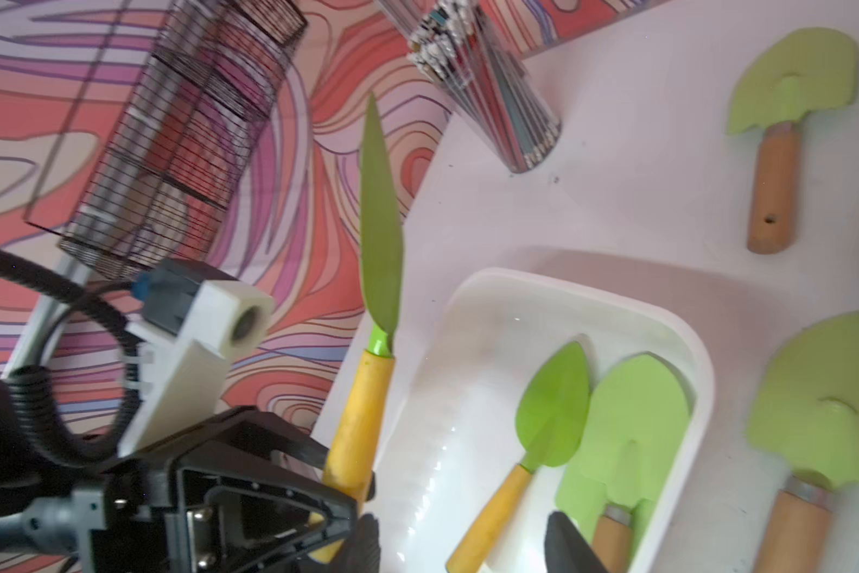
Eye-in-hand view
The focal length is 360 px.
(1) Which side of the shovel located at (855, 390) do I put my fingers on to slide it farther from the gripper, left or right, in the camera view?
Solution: left
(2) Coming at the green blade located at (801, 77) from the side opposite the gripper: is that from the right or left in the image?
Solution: right
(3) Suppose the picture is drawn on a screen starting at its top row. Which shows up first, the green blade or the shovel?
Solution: the green blade
